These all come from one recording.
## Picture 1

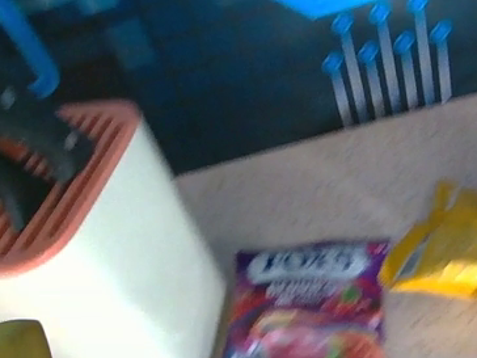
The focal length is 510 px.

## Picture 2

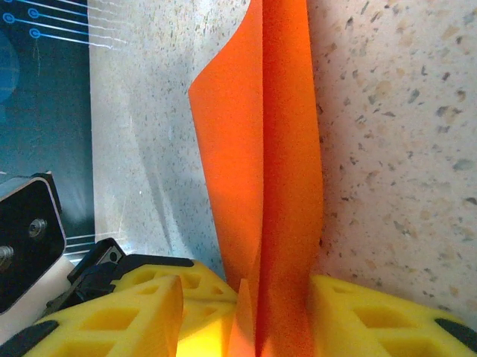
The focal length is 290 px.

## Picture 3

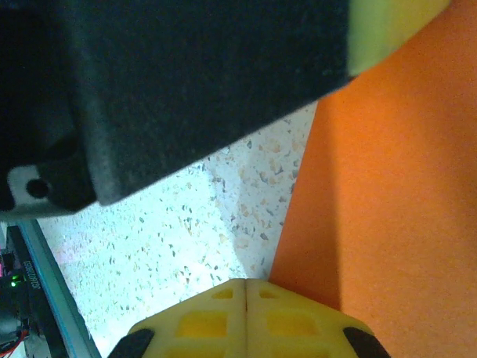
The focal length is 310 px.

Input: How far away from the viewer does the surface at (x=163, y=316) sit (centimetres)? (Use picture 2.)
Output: 7.5 centimetres
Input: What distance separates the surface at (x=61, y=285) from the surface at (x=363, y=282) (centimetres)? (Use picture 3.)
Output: 28.4 centimetres
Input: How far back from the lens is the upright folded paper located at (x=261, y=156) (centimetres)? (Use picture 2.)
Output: 11.9 centimetres
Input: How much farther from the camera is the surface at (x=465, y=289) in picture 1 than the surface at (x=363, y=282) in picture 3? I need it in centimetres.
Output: 27.1 centimetres
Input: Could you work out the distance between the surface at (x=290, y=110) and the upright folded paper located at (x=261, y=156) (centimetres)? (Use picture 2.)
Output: 2.3 centimetres
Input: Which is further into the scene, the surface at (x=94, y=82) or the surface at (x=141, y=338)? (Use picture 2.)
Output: the surface at (x=94, y=82)
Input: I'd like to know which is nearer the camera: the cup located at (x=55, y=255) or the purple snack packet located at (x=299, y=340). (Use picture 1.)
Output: the cup
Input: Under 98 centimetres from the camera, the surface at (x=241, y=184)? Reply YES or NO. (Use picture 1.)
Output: YES
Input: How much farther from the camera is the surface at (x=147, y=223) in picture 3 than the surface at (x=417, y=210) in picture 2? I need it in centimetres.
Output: 7.0 centimetres
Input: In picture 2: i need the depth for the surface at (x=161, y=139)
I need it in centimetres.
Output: 23.7 centimetres
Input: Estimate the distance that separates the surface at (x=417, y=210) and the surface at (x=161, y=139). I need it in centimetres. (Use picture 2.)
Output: 20.0 centimetres
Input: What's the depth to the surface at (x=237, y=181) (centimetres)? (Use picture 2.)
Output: 13.9 centimetres
